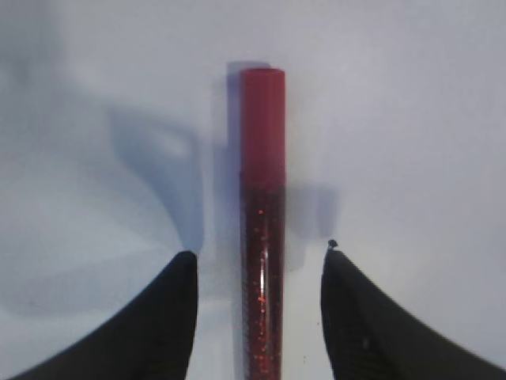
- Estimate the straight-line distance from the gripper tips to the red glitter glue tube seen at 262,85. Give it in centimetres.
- 5.9 centimetres, roughly.
